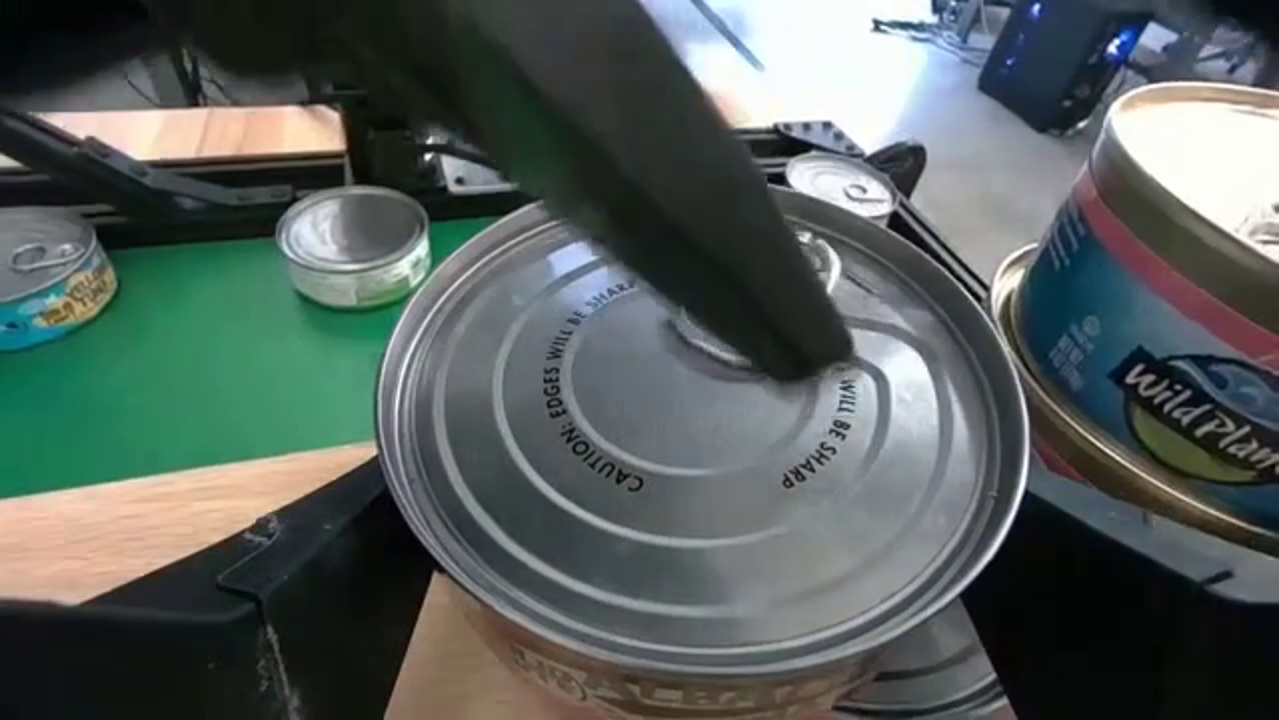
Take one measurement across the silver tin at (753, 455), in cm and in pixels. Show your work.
Physical size ≈ 8.1 cm
Opposite edges: (380, 455), (1028, 455)
Size in the image = 1028 − 380 = 648 px
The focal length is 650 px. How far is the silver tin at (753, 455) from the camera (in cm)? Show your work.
Distance = focal length × physical size ÷ size in the image = 650 × 8.1 ÷ 648 = 8.1 cm
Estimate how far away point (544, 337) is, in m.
0.089
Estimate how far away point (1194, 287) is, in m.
0.099
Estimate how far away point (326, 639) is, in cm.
6.9
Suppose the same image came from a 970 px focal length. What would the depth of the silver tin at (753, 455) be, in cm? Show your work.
Distance = focal length × physical size ÷ size in the image = 970 × 8.1 ÷ 648 = 12.1 cm
